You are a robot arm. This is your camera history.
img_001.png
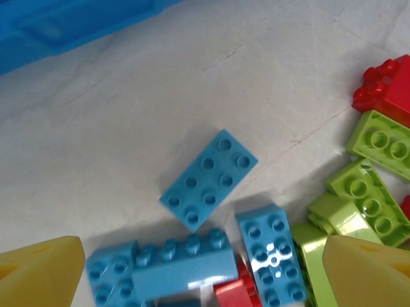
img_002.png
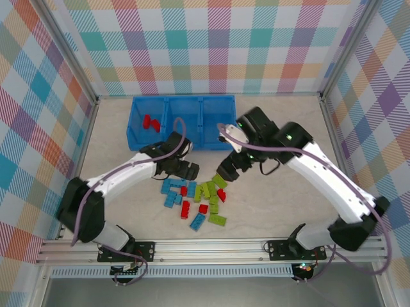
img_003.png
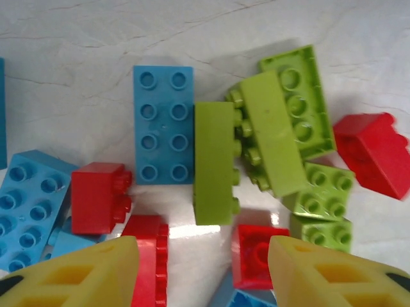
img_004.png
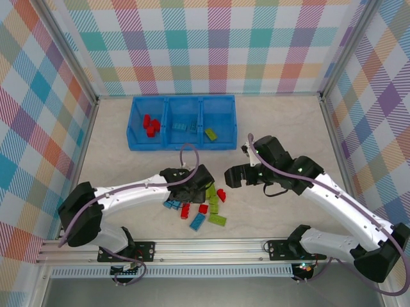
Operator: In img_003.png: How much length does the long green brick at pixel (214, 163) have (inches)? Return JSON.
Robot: {"result_in": 2.5}
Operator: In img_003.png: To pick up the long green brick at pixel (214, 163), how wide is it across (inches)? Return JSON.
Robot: {"result_in": 0.8}
